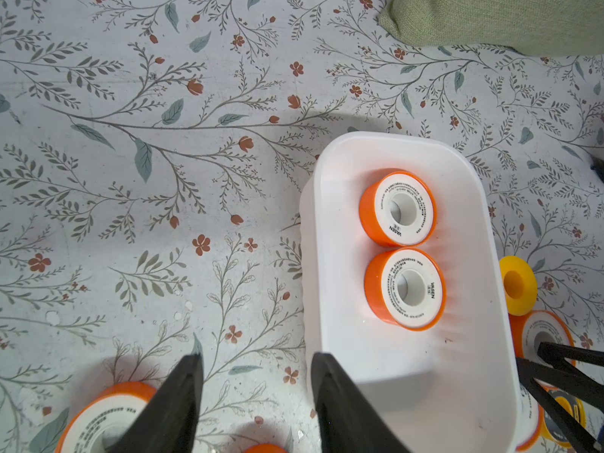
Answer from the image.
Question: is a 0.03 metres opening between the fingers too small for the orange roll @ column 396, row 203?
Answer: yep

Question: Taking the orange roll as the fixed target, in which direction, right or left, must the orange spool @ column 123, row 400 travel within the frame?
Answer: right

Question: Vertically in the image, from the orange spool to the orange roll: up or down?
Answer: up

